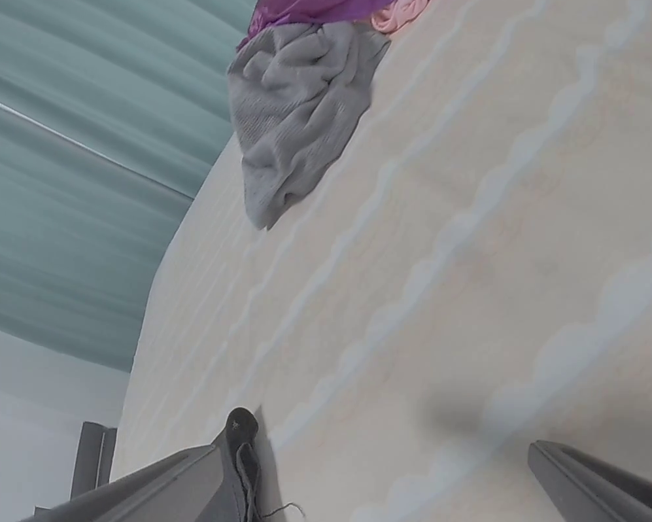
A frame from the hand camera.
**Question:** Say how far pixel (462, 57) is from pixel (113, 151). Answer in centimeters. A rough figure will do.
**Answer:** About 167 centimeters

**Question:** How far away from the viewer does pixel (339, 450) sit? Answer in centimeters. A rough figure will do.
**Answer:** About 16 centimeters

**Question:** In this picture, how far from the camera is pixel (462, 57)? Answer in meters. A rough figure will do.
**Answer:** About 0.21 meters

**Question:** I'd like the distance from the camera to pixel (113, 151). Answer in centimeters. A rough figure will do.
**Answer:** About 143 centimeters

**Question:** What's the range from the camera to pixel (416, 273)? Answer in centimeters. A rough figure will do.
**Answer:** About 16 centimeters

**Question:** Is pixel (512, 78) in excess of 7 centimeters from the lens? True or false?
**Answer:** True

